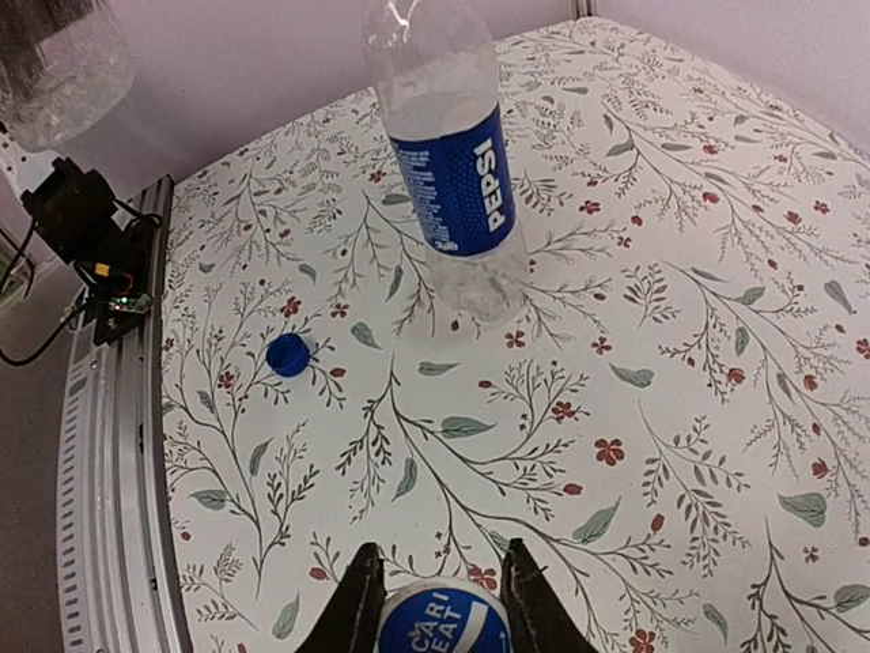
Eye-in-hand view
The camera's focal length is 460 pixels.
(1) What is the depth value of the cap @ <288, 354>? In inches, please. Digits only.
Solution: 12.3
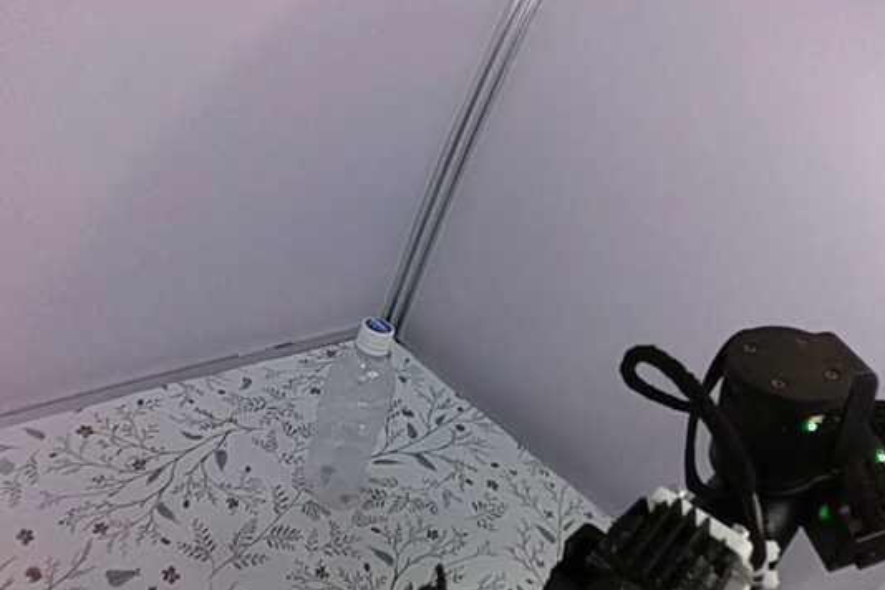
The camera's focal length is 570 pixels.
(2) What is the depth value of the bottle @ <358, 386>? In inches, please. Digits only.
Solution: 19.2
